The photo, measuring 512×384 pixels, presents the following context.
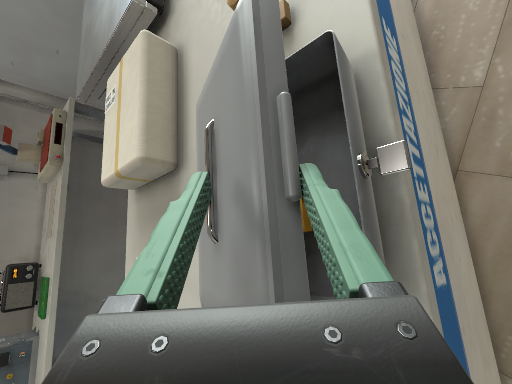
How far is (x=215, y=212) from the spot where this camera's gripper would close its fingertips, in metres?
0.07

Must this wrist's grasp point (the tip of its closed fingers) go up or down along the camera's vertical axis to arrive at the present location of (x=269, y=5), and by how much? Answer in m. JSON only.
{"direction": "up", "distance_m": 0.123}

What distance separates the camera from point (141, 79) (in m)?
0.47

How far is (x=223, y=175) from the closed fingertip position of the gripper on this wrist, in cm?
4.1

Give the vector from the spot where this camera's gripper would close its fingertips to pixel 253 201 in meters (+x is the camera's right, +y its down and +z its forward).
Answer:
(0.000, 0.014, -0.017)

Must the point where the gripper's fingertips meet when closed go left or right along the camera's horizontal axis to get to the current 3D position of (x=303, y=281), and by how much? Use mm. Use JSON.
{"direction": "right", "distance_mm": 28}

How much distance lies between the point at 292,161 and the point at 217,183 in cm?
8.5

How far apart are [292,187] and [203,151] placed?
0.14 meters

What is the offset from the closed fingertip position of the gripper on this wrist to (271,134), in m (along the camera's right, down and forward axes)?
(0.011, -0.027, -0.012)

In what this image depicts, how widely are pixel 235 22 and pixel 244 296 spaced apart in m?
0.19

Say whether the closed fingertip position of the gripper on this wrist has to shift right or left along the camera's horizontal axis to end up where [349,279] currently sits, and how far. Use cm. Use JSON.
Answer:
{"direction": "right", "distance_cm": 3.0}

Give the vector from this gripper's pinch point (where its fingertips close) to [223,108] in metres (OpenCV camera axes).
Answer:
(-0.025, -0.059, 0.037)

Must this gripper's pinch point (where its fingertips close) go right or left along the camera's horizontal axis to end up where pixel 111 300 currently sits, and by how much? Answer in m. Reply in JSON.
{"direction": "left", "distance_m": 0.042}

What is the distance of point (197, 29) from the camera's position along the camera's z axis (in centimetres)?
49.9

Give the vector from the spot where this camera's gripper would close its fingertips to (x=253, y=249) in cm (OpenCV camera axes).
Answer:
(0.0, 4.2, -2.1)

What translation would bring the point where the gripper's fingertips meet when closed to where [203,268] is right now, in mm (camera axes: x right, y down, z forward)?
(-51, 84, 81)

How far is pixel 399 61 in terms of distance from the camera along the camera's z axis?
51.9 centimetres

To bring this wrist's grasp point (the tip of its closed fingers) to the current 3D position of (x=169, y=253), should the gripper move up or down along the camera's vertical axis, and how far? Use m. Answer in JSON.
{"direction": "down", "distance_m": 0.032}

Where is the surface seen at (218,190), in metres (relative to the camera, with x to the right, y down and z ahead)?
(-0.031, -0.001, 0.211)

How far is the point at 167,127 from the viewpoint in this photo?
1.587 ft
